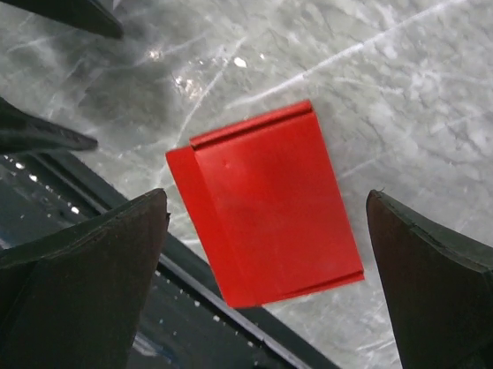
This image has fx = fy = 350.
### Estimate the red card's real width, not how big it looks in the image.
10.0 centimeters

